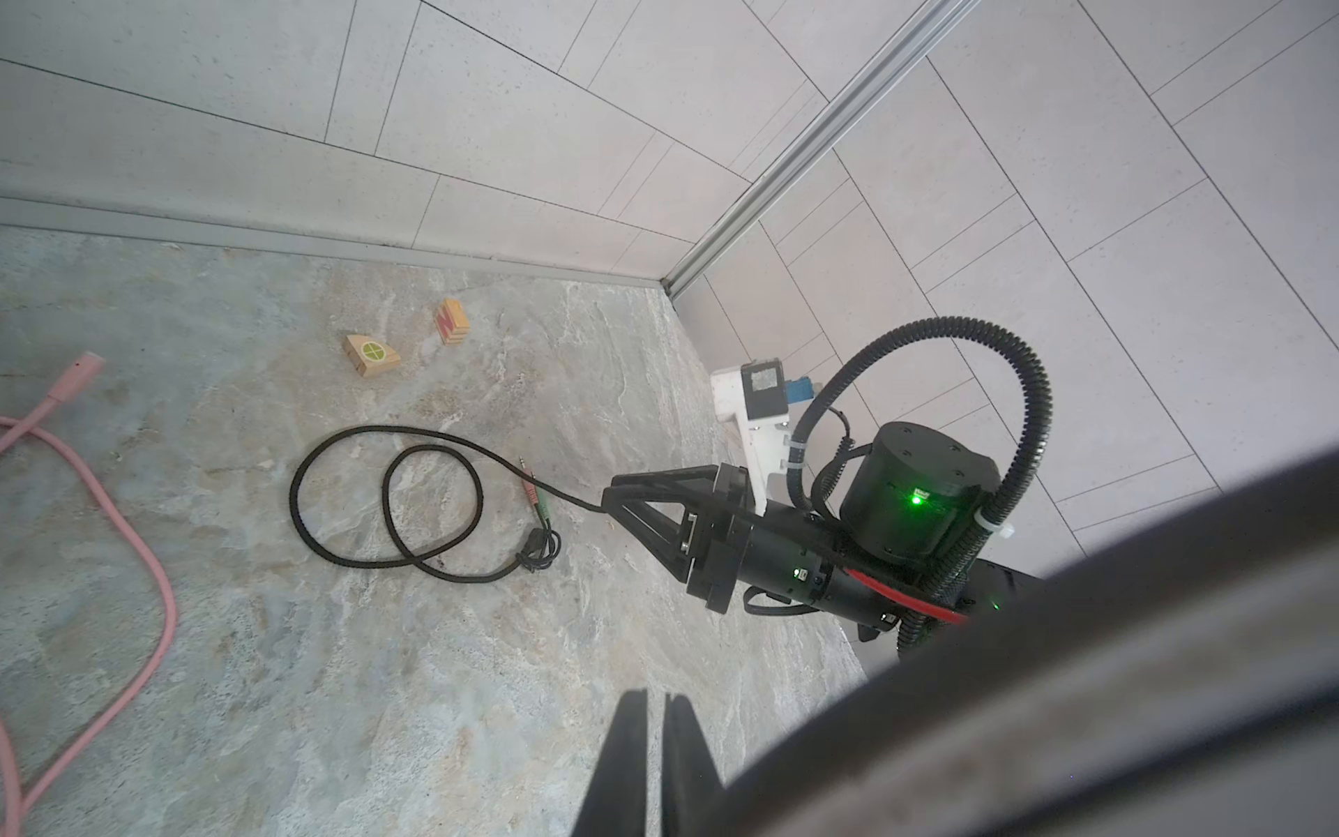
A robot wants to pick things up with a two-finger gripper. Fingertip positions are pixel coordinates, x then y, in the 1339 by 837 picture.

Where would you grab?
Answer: [[327, 336], [408, 374]]

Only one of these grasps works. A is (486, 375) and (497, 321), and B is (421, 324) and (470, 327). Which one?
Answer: B

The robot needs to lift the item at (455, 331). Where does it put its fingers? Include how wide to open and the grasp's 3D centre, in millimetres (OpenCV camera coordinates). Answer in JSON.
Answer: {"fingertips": [[424, 333], [475, 335]], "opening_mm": 51, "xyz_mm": [-189, -100, 450]}

